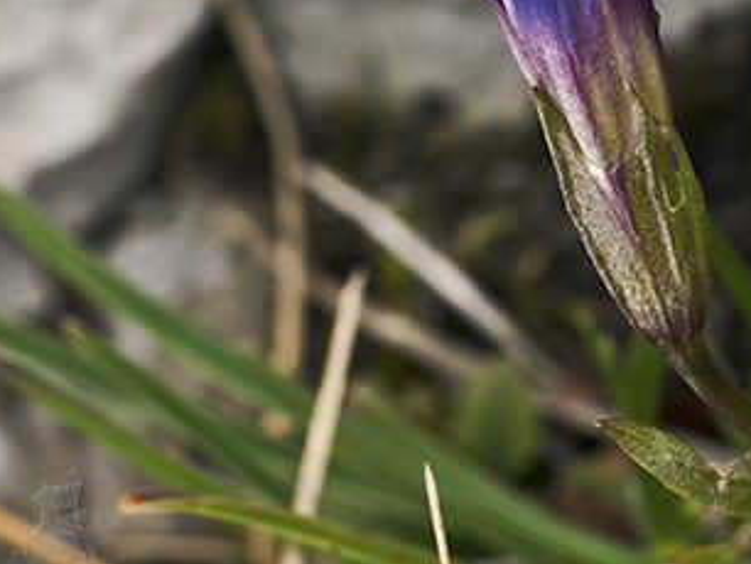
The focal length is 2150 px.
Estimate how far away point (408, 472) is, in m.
0.18
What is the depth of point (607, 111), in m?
0.12
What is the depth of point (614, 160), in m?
0.12
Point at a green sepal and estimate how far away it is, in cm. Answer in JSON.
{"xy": [639, 221], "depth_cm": 12.5}
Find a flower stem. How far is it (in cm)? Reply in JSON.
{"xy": [722, 393], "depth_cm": 12.9}
